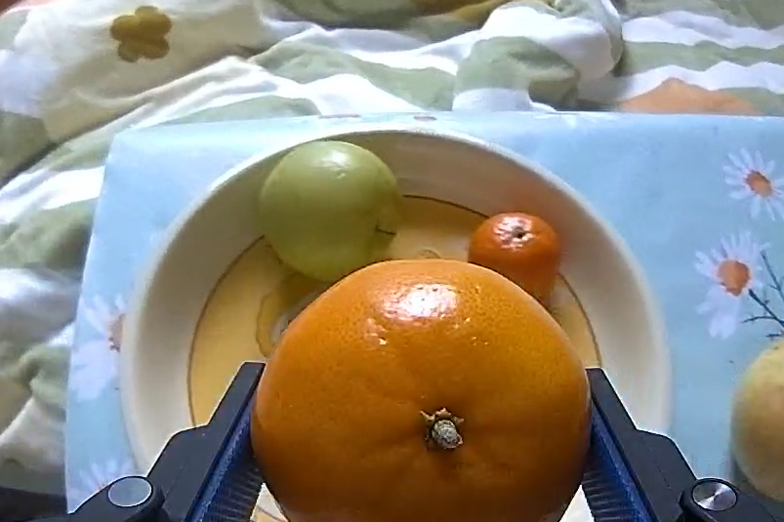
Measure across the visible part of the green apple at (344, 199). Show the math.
Physical size ~ 5.4 cm
Endpoints: (265, 239), (394, 175)
Apparent size = sqrt((394 - 265)**2 + (239 - 175)**2) = 144 px
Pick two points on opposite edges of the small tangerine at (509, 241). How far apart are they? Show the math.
Physical size ~ 3.6 cm
Endpoints: (479, 224), (559, 270)
Apparent size = sqrt((559 - 479)**2 + (270 - 224)**2) = 92 px
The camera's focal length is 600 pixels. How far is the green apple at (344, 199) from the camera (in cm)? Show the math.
Distance from the camera = focal length * physical size / apparent size = 600 * 5.4 / 144 = 22.5 cm
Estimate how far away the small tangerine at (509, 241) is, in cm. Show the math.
Distance from the camera = focal length * physical size / apparent size = 600 * 3.6 / 92 = 23.5 cm
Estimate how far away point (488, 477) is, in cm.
7.8
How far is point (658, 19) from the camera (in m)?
0.744
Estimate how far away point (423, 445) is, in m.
0.077
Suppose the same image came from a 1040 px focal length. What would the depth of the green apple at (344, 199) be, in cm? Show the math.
Distance from the camera = focal length * physical size / apparent size = 1040 * 5.4 / 144 = 39.0 cm
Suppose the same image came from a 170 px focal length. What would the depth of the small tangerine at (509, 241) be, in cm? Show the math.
Distance from the camera = focal length * physical size / apparent size = 170 * 3.6 / 92 = 6.7 cm
